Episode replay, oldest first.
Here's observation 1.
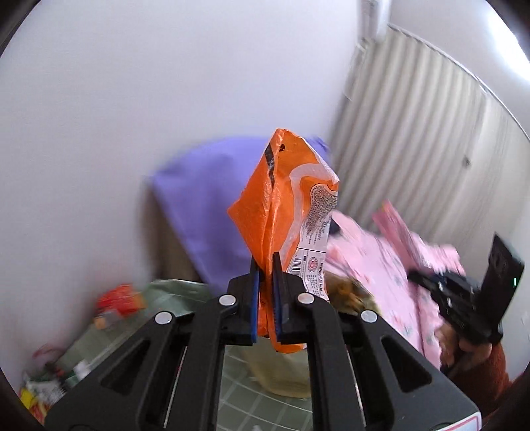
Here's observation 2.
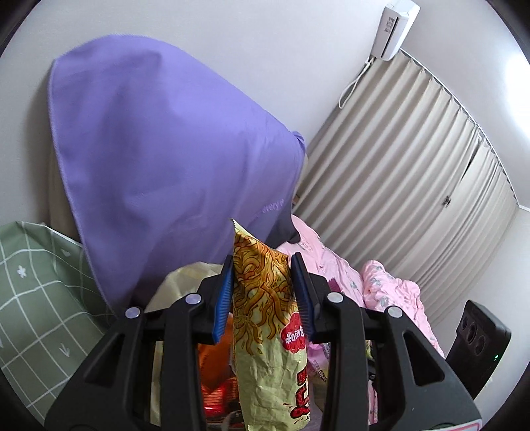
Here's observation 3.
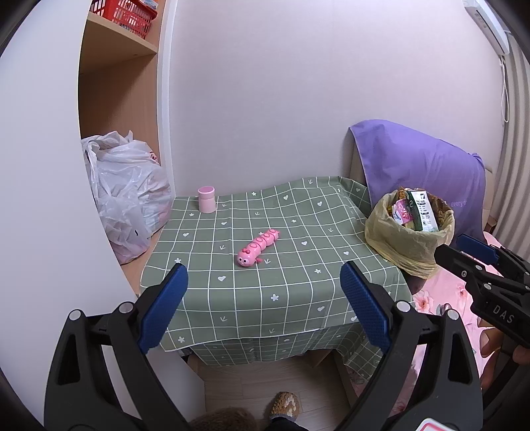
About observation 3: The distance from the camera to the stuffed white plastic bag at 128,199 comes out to 31.8 cm.
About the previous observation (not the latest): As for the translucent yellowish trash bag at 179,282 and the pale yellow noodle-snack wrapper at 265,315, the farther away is the translucent yellowish trash bag.
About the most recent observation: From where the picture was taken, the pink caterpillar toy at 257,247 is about 42.4 cm away.
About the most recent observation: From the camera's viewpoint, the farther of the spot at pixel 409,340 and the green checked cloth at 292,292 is the green checked cloth at 292,292.
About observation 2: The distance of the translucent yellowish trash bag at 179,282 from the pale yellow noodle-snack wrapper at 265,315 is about 12.0 cm.
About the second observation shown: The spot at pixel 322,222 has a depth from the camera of 191.1 cm.
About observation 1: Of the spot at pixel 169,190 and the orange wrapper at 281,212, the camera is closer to the orange wrapper at 281,212.
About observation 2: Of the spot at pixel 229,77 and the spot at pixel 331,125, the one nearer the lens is the spot at pixel 229,77.
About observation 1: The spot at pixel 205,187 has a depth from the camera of 29.5 cm.
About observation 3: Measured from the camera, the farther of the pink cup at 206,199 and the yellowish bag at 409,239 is the pink cup.
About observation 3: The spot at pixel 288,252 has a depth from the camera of 44.5 cm.
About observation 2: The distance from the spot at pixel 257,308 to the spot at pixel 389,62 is 225.6 cm.
